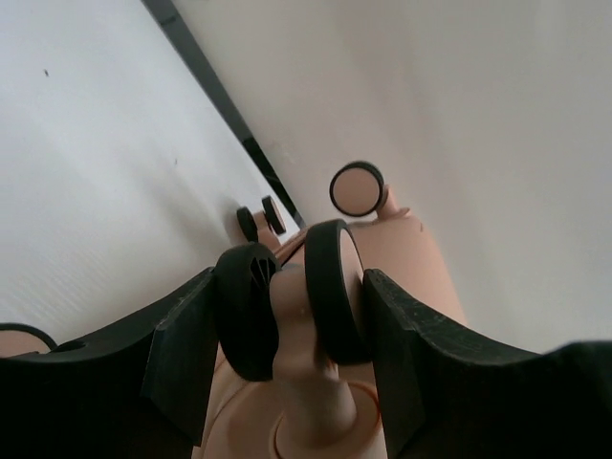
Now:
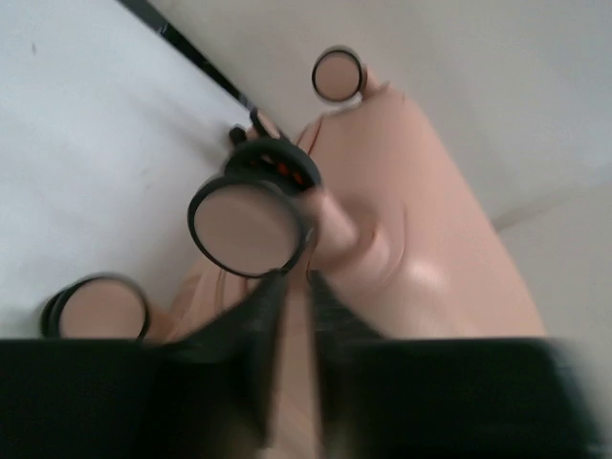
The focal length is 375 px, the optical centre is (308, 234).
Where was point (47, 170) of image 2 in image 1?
[154, 252]
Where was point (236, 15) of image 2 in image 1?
[317, 163]
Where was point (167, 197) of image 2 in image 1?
hidden
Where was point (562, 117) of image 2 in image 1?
[579, 309]
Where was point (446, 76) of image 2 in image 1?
[477, 249]
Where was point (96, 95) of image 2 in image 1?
[201, 201]
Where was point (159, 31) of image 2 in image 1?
[255, 159]
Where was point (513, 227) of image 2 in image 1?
hidden
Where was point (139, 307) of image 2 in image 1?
hidden
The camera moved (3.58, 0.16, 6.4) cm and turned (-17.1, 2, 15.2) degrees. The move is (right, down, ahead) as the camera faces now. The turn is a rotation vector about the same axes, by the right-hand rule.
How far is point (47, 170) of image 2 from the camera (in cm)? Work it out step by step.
Match in image 1: (154, 252)
Lens distortion: small
With the camera's turn undone = (154, 252) rotated by (17.1, -2, -15.2) degrees = (132, 182)
Shift in x = 132 - 47 = 85 px
Pixels from centre = 132 - 308 = -176 px
Depth = (focal length * move right - pixels from centre * move ahead) / shift = (375 * 3.58 - (-176) * 6.4) / 85 = (1342.5 - (-1126.4)) / 85 = 2468.9 / 85 = 29.0 cm
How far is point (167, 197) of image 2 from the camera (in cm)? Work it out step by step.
Match in image 1: hidden, so can't triangulate
Estimated depth ~ 37.4 cm
